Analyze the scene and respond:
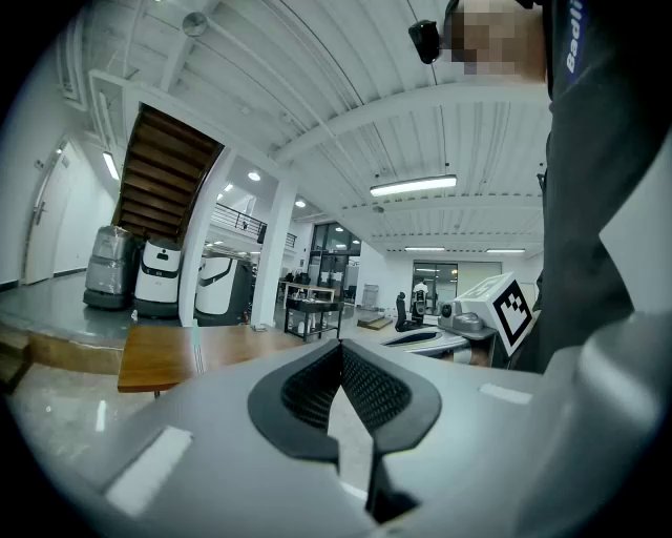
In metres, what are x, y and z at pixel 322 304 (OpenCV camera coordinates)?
(-0.239, 0.653, 2.457)

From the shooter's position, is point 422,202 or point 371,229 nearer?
point 422,202

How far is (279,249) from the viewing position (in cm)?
208.3

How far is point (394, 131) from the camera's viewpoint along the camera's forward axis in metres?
1.401

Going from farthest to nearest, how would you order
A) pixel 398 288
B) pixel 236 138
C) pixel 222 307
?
pixel 398 288 → pixel 222 307 → pixel 236 138

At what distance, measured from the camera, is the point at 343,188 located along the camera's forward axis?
2.713 m

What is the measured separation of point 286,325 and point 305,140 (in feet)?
8.601

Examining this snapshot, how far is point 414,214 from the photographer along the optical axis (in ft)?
10.538

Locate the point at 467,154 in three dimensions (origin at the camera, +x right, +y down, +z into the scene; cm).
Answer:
(158.4, -132.2, 137.2)

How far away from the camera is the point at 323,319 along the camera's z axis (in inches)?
112.59

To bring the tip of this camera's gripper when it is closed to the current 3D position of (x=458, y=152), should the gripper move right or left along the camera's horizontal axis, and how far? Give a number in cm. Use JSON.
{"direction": "right", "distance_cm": 144.9}

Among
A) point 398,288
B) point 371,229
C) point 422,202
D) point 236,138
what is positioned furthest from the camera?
point 398,288

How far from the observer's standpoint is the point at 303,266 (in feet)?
20.197

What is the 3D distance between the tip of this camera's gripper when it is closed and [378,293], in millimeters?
5726

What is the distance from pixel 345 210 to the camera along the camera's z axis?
3407 mm

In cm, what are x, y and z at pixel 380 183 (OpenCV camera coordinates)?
(69.3, -129.9, 236.6)

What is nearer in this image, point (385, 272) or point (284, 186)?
point (284, 186)

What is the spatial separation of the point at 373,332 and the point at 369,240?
268.8 cm

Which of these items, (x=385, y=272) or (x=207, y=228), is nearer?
(x=207, y=228)

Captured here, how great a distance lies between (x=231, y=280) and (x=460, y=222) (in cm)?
454.5

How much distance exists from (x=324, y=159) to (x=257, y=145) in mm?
935

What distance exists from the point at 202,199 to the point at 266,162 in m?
1.152

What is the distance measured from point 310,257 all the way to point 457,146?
5770mm

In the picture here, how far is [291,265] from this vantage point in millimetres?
6147

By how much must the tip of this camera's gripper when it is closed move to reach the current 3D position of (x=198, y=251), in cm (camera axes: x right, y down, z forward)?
(-152.8, -17.9, 129.1)

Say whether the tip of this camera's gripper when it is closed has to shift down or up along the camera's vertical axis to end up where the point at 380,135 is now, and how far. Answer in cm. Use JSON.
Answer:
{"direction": "up", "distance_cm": 151.8}

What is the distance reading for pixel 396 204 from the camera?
279.2 centimetres
